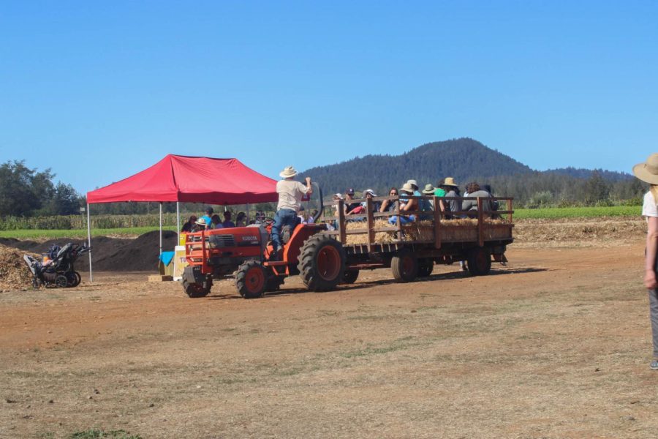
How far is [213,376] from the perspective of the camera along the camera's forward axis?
8.41m

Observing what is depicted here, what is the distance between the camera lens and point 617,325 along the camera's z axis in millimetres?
10555

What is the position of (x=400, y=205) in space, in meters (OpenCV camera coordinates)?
(1.54, -0.29, 18.23)

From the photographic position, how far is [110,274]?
27688 mm

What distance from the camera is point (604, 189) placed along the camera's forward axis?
76.6 m

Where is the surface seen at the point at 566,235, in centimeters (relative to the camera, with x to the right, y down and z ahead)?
(1075, 74, 3822)

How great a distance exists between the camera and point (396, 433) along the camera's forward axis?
19.5 feet

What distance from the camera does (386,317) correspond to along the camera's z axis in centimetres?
1240

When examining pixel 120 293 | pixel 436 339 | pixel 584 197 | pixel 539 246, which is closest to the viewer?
pixel 436 339

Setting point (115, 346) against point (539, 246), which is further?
point (539, 246)

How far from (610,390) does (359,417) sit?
2.15 meters

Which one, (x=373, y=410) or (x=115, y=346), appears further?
(x=115, y=346)

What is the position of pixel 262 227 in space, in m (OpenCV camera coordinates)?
(-1.36, 0.16, 17.22)

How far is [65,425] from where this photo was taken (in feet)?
21.2

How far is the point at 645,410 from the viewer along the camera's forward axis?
6.24 m

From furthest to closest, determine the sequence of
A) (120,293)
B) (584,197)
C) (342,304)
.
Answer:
(584,197) → (120,293) → (342,304)

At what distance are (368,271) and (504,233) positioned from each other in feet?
14.0

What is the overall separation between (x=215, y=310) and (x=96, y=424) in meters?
7.84

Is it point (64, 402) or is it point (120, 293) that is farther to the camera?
point (120, 293)

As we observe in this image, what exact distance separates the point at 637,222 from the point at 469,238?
24819 mm

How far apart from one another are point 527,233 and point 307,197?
24853 mm

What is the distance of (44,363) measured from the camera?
9.38 m

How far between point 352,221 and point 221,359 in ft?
30.8
